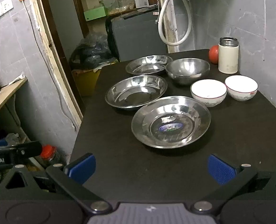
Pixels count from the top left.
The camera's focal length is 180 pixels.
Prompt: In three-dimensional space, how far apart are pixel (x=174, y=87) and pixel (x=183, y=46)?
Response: 56.2 centimetres

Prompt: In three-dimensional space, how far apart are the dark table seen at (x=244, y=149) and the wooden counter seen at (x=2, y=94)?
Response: 121.2 centimetres

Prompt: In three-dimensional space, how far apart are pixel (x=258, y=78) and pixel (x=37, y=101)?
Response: 124.8 centimetres

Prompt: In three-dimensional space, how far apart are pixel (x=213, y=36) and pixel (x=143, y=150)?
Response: 56.7 centimetres

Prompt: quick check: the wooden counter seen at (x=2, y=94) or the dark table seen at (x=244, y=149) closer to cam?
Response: the dark table

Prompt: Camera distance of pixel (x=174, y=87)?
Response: 48.4 centimetres

